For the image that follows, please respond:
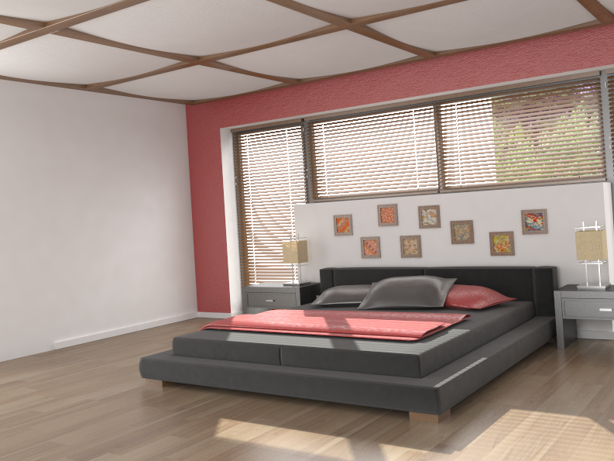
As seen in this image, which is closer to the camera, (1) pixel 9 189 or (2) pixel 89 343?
(1) pixel 9 189

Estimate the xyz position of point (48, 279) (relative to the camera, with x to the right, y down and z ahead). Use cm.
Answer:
(-236, 44, 625)

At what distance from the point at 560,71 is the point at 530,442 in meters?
3.37

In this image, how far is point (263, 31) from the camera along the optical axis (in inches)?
180

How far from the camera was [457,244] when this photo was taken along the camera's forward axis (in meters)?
5.96

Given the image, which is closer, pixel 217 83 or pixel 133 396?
pixel 133 396

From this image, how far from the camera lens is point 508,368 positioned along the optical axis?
4.36 meters

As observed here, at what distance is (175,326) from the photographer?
23.8ft

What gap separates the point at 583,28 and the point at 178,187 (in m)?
4.45

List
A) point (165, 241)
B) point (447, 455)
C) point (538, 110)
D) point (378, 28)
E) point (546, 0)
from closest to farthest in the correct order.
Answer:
1. point (447, 455)
2. point (546, 0)
3. point (378, 28)
4. point (538, 110)
5. point (165, 241)

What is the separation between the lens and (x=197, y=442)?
11.2 feet

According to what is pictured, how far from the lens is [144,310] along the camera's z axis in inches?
283

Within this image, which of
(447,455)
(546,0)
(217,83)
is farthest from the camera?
(217,83)

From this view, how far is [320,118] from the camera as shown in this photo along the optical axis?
275 inches

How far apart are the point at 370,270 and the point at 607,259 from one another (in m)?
1.97

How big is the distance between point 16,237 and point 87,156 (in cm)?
110

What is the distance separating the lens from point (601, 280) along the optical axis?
210 inches

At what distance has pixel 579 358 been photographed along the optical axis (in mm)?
4752

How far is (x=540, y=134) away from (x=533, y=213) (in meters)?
0.71

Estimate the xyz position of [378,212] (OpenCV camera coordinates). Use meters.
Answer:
(0.66, -0.17, 6.36)

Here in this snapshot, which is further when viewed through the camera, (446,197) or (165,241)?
(165,241)

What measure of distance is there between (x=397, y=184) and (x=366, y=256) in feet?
2.47

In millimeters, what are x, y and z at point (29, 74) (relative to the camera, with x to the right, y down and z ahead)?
(-2215, -1240, 5394)
